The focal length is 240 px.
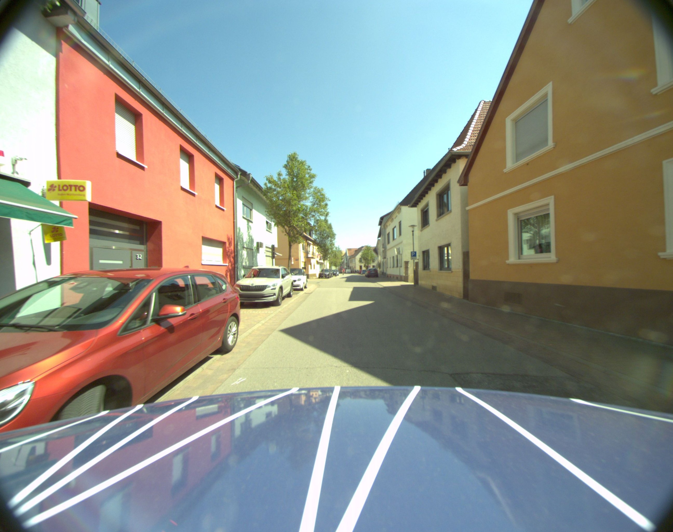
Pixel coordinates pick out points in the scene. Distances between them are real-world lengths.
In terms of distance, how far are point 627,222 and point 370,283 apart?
34.0 m

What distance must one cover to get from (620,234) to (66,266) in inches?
466

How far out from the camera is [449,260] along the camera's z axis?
1221cm

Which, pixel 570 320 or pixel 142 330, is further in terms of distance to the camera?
pixel 570 320

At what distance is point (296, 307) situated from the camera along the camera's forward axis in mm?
10404

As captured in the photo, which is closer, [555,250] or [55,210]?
[55,210]

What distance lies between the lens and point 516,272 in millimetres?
7604

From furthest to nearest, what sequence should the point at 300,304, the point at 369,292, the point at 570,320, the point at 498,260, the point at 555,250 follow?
the point at 369,292
the point at 300,304
the point at 498,260
the point at 555,250
the point at 570,320

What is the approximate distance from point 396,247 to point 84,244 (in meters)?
28.8

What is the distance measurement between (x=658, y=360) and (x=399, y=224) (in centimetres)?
2367

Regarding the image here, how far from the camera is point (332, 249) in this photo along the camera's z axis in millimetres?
36230

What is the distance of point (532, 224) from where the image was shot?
22.8ft

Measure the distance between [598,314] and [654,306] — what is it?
37.1 inches

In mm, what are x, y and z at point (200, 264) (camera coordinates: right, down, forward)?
(-5843, -189, 10028)

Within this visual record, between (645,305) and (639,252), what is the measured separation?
3.32ft

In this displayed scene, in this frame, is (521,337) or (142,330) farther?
(521,337)

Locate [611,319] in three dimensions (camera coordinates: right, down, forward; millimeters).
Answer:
(5825, 1078, 5027)

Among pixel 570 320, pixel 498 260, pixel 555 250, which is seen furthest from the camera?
pixel 498 260

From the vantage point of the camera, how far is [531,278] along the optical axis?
7.33 metres

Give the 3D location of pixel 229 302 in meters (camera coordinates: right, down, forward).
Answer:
(-2.15, 0.68, 4.67)

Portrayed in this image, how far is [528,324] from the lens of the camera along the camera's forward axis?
23.1 ft

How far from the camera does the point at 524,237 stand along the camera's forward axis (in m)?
7.24

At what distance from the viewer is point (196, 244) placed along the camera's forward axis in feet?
32.2
